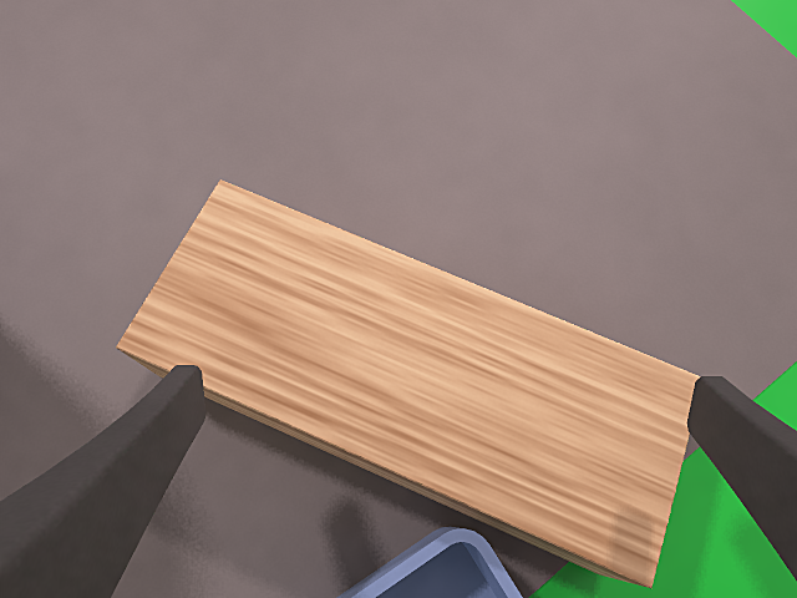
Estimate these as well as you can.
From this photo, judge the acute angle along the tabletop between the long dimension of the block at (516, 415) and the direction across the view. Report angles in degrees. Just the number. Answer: 23
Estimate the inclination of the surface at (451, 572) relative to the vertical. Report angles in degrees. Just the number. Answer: 90
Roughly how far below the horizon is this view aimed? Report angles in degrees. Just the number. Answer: 70
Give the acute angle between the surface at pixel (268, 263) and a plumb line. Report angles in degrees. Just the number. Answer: 90
